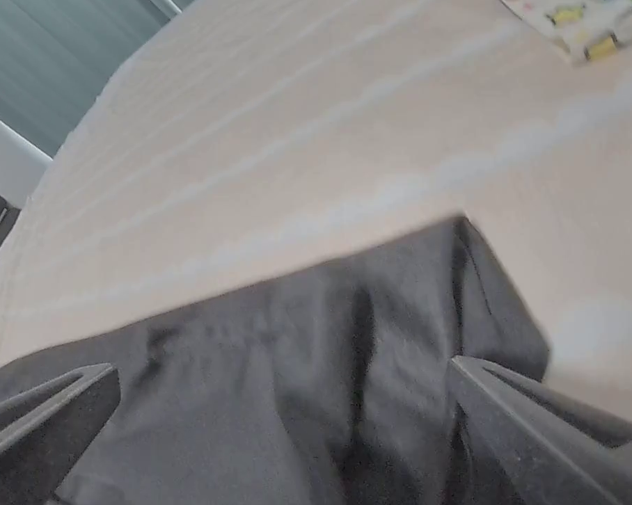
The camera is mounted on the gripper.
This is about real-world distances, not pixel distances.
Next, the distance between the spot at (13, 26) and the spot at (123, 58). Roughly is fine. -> Around 663 millimetres
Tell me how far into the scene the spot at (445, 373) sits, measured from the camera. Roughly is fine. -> Around 116 millimetres
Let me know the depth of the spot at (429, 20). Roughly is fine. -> Around 208 millimetres
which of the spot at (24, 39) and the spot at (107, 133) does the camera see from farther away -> The spot at (24, 39)
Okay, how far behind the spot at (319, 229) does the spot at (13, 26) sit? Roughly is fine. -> Around 1045 millimetres
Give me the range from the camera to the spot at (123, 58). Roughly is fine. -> Around 1495 millimetres
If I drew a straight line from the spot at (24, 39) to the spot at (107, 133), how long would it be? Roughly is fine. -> Around 1535 millimetres
